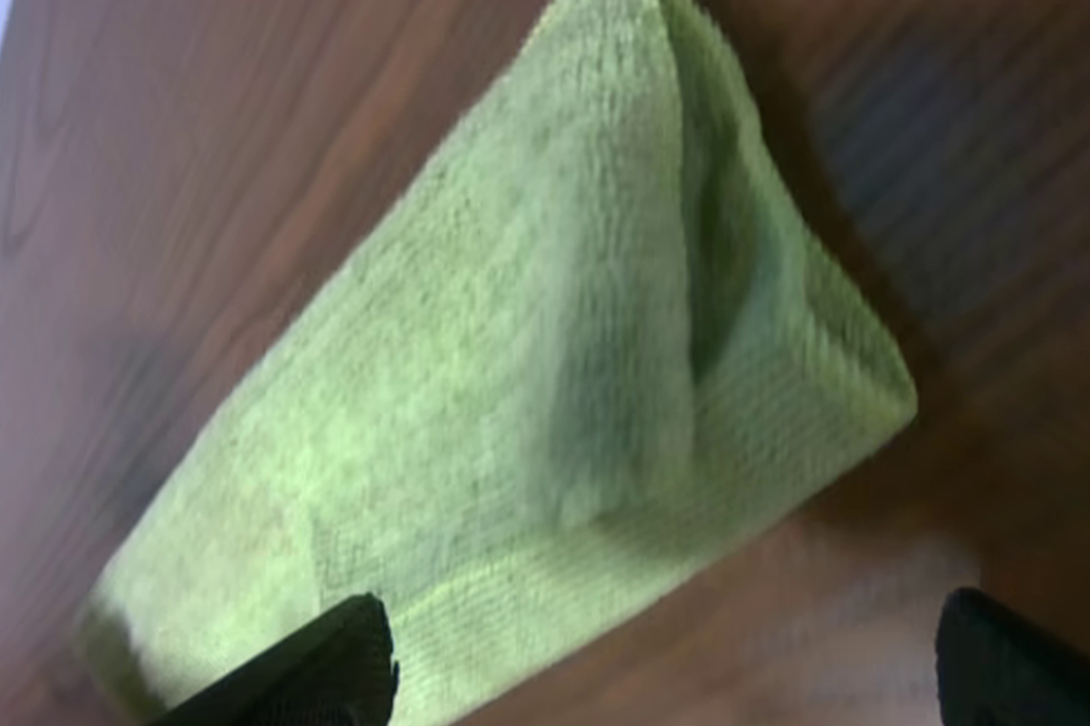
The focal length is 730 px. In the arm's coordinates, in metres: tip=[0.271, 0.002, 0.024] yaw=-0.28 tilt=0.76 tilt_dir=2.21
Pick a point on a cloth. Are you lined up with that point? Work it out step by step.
Cloth: at (581, 371)
Going straight down, the gripper lands at: (777, 589)
Offset right in the image: about -0.023 m
Offset up in the image: about 0.036 m
Image right, in the arm's axes = (cos(yaw), sin(yaw)) = (cos(-0.28), sin(-0.28)) = (0.961, -0.276)
Image up, in the arm's axes = (-sin(yaw), cos(yaw)) = (0.276, 0.961)
Move = offset right * image right + offset up * image up = -0.023 * (0.961, -0.276) + 0.036 * (0.276, 0.961) = (-0.012, 0.041) m
Goal = tip + move = (0.271, 0.002) + (-0.012, 0.041) = (0.259, 0.043) m
Length of the move = sqrt((-0.012)^2 + 0.041^2) = 0.043 m
Lined up (within 0.02 m)? 0.043 >= 0.02, so no
